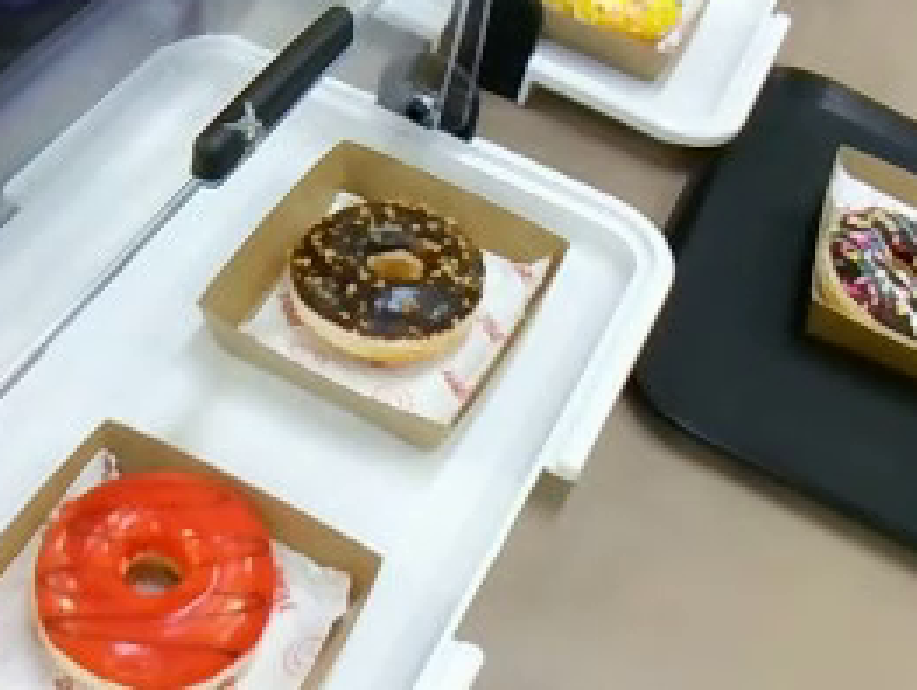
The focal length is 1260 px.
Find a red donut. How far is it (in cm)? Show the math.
Location: (155, 572)
Endpoints: (36, 586), (278, 586)
Span in pixels = 278 - 36 = 242 px
Real span ≈ 9.1 cm
Depth = focal length × real span / span in pixels = 1260 × 9.1 / 242 = 47.4 cm
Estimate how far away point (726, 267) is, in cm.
65.3
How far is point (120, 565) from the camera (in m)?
0.47
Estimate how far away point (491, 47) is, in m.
0.67
